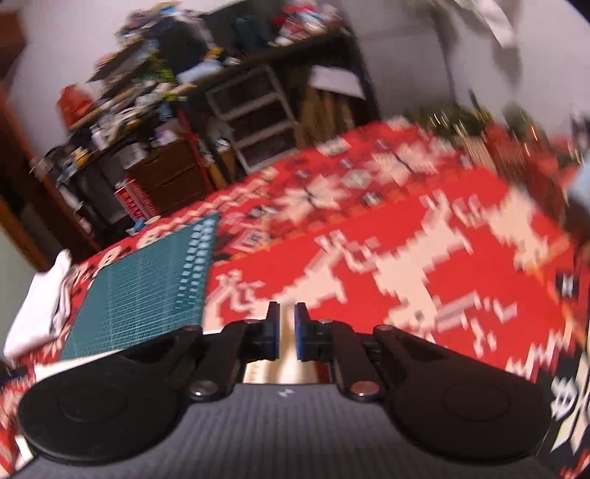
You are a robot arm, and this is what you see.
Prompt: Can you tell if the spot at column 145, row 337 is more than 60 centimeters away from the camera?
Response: nope

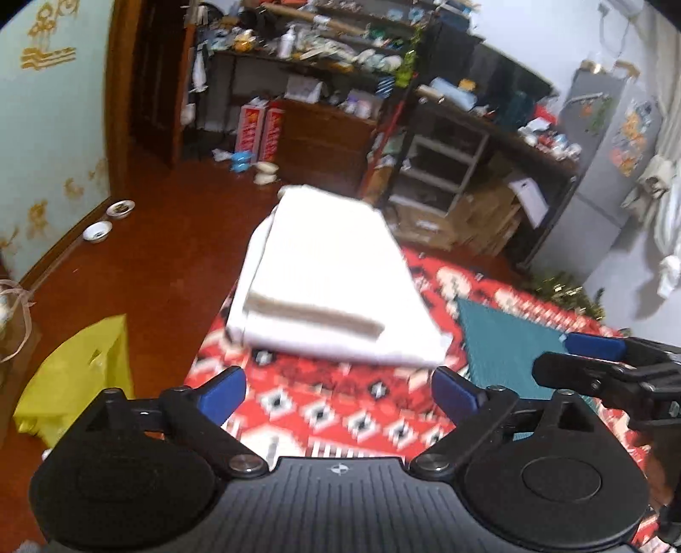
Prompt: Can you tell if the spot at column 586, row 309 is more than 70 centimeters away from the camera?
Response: yep

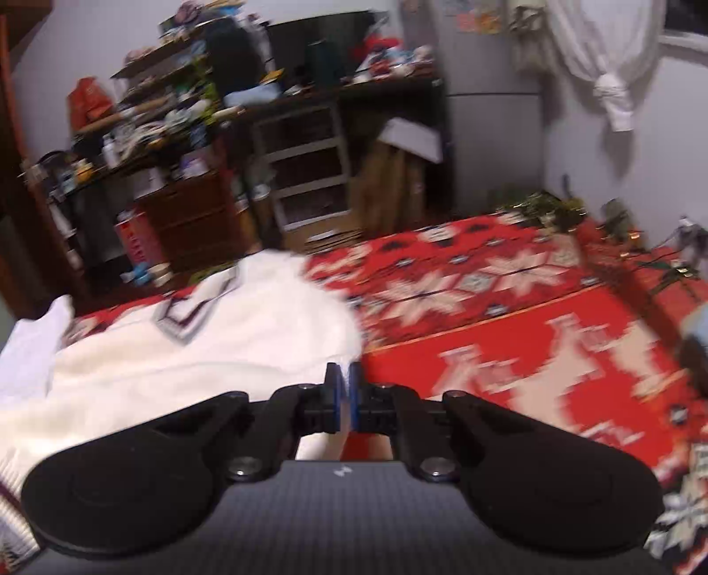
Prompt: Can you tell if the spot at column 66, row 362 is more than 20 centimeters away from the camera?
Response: yep

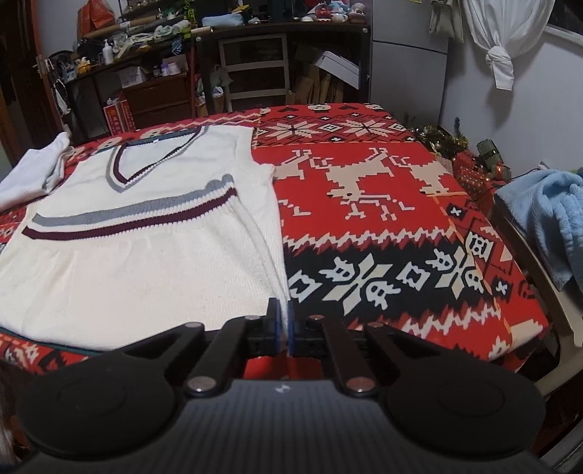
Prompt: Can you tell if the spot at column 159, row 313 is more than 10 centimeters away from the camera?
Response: yep

